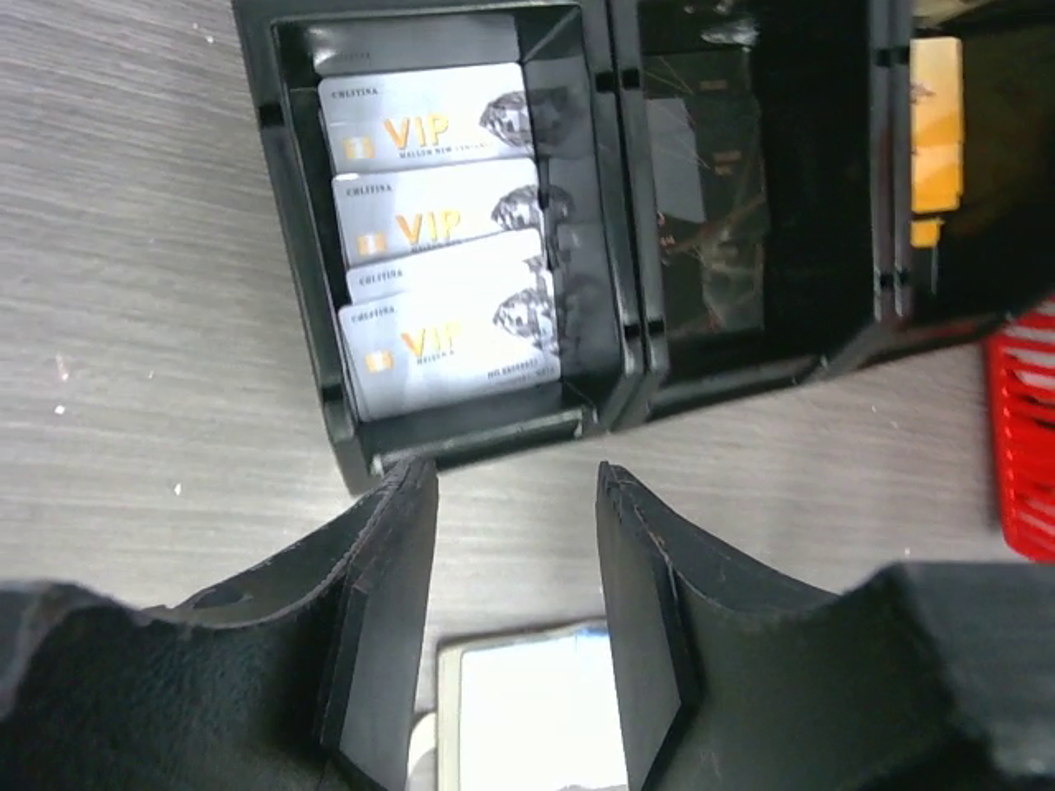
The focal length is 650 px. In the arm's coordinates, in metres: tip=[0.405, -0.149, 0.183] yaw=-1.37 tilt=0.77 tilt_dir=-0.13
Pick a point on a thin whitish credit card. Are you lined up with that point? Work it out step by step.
Thin whitish credit card: pixel (404, 213)
Where the gripper would land if lowered straight down: (417, 387)
Offset right in the image ≈ -0.005 m
Offset up in the image ≈ 0.076 m
Image right, in the arm's axes = (cos(yaw), sin(yaw)) = (cos(-1.37), sin(-1.37)) = (0.199, -0.980)
Image up, in the arm's axes = (-sin(yaw), cos(yaw)) = (0.980, 0.199)
Move = offset right × image right + offset up × image up = -0.005 × (0.199, -0.980) + 0.076 × (0.980, 0.199) = (0.073, 0.020) m
Goal = tip + move = (0.405, -0.149) + (0.073, 0.020) = (0.478, -0.129) m
Distance to move = √(0.073² + 0.020²) = 0.076 m
Lined up (within 0.02 m)? 0.076 ≥ 0.02, so no
